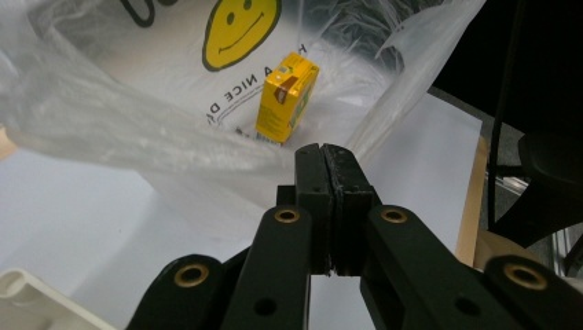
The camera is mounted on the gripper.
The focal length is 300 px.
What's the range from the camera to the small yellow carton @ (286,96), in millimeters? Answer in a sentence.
The depth of the small yellow carton @ (286,96) is 319 mm.

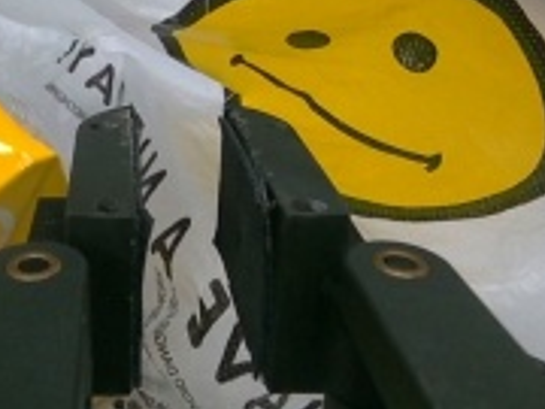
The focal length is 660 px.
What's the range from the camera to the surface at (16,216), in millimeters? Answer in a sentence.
The depth of the surface at (16,216) is 107 mm.

